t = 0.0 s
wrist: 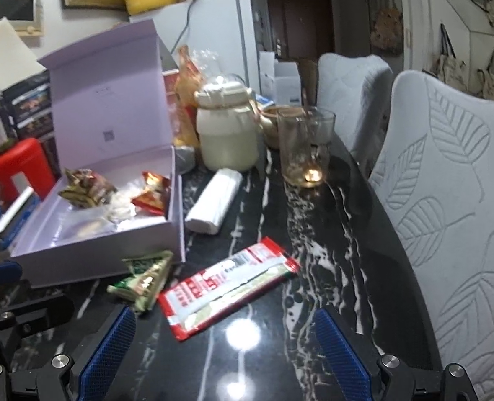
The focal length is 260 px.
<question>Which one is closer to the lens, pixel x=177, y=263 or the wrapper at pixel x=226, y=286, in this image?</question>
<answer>the wrapper at pixel x=226, y=286</answer>
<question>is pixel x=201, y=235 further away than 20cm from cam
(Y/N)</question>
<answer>Y</answer>
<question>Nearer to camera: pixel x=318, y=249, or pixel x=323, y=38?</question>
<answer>pixel x=318, y=249</answer>
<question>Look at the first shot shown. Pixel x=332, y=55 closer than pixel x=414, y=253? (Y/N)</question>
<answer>N</answer>
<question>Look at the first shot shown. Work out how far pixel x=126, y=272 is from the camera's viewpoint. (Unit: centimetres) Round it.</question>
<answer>26cm</answer>
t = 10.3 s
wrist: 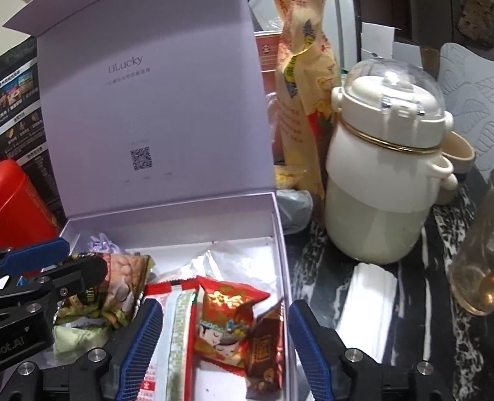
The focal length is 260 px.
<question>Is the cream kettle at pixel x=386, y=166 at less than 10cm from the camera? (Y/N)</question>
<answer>N</answer>
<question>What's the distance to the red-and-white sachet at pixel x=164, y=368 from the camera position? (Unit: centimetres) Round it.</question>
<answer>14cm</answer>
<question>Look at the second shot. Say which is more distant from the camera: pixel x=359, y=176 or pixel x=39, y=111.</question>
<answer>pixel x=39, y=111</answer>
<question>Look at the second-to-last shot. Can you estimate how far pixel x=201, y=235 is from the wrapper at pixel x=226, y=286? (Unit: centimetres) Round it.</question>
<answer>10cm</answer>
